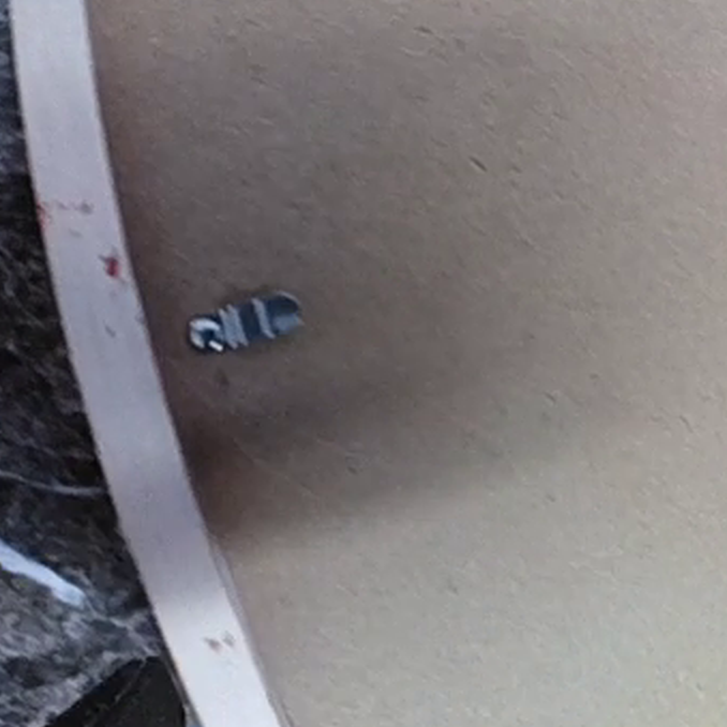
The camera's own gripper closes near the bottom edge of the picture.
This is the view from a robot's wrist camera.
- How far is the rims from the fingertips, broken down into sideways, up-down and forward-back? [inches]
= 1.9 left, 1.1 up and 2.6 forward
